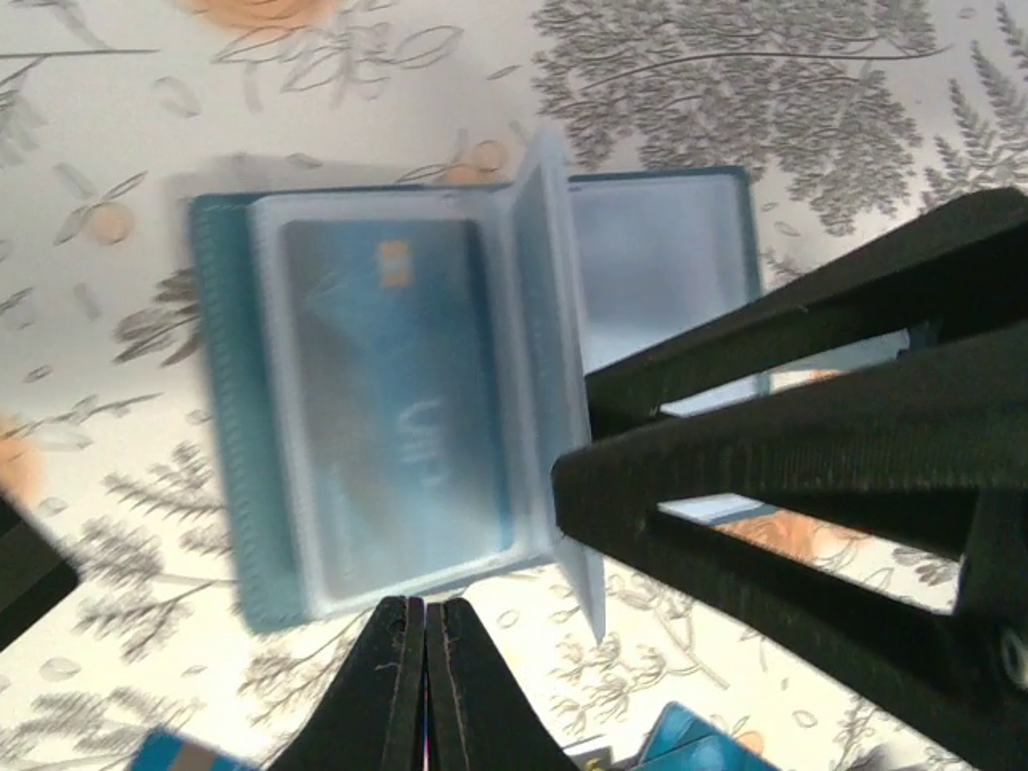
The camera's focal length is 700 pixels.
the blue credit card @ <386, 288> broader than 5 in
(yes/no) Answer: No.
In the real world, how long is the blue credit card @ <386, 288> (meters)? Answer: 0.09 m or so.
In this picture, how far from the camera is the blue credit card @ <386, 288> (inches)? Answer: 7 in or so.
